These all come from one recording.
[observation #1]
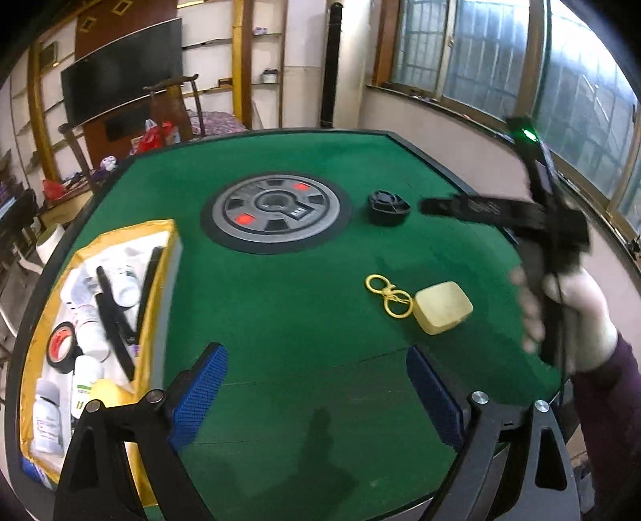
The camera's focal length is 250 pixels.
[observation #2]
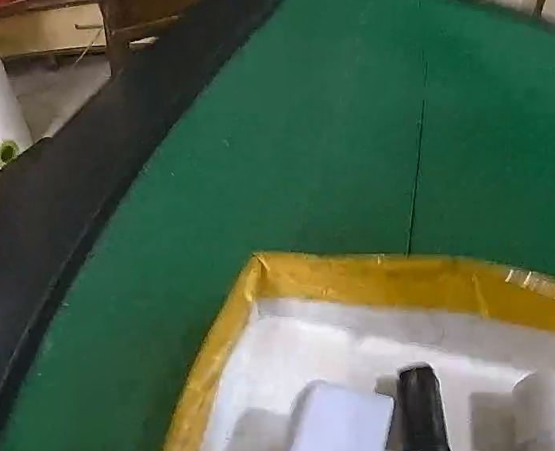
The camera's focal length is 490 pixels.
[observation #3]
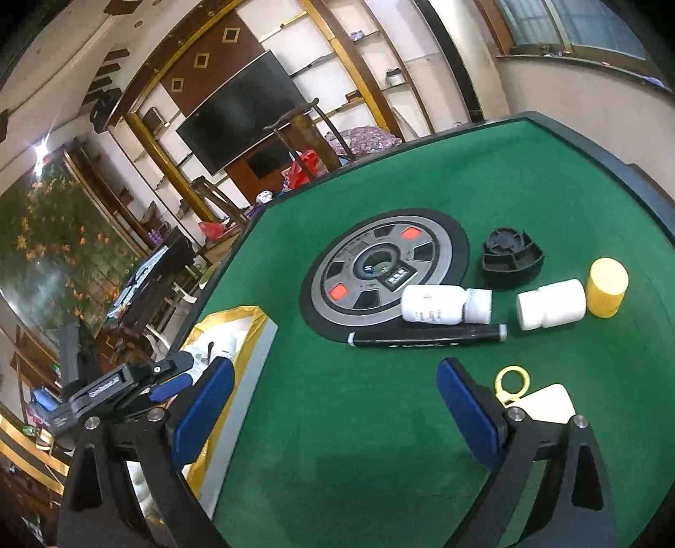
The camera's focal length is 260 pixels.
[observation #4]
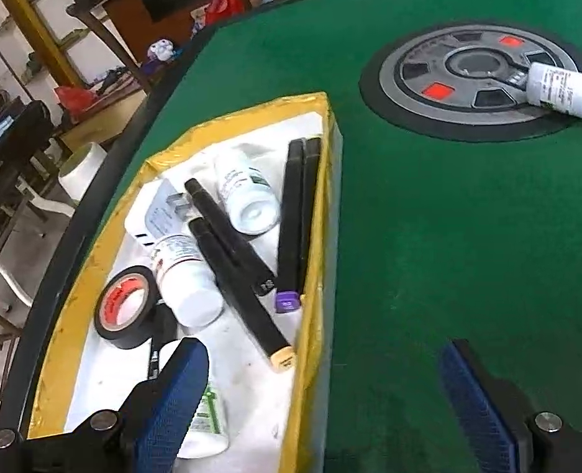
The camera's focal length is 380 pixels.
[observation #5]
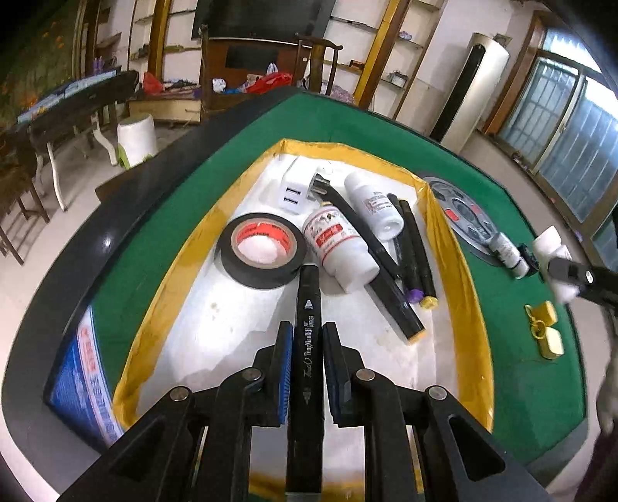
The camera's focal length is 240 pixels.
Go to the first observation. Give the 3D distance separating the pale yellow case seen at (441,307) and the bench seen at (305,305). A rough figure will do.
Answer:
Roughly 14 centimeters
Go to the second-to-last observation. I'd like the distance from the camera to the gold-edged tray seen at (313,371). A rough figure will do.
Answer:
Roughly 14 centimeters
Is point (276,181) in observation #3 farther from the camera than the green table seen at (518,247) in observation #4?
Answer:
Yes
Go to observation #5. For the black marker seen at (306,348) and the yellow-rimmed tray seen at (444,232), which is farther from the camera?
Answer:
The yellow-rimmed tray
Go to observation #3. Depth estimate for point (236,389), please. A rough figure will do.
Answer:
Roughly 25 centimeters
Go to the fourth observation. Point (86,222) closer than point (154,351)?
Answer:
No
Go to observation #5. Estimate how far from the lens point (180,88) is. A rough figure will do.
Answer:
Roughly 162 centimeters
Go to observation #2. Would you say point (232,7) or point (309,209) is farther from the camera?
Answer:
Point (232,7)
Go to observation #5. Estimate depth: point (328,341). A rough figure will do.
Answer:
Roughly 10 centimeters
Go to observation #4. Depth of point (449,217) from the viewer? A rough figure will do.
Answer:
Roughly 22 centimeters
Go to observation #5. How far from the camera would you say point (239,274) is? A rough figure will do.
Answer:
Roughly 15 centimeters
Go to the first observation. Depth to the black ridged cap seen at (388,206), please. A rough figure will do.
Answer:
Roughly 33 centimeters
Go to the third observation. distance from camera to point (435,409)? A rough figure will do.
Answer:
Roughly 18 centimeters
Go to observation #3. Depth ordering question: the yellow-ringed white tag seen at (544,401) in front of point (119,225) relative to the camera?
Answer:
Yes
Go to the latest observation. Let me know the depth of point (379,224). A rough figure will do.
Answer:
Roughly 20 centimeters
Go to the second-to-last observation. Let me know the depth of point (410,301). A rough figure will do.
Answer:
Roughly 19 centimeters
